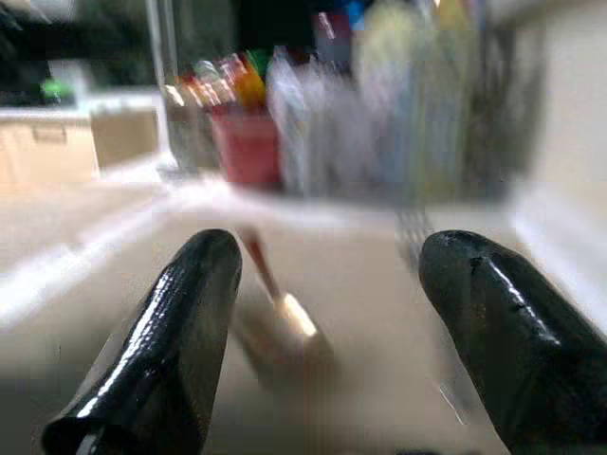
Q1. In this picture, how far from the camera is the spoon located at [275, 308]?
A1. The depth is 24.7 centimetres.

Q2. How far back from the lens is the spot at [71, 255]?
A2. It's 31.2 centimetres away.

Q3. How far is the spot at [497, 423] from me, looking through this camera?
A3. Maybe 7.1 centimetres.

Q4. how far is the spot at [42, 372] from the spot at [474, 118] in real life
A4. Around 45.5 centimetres.

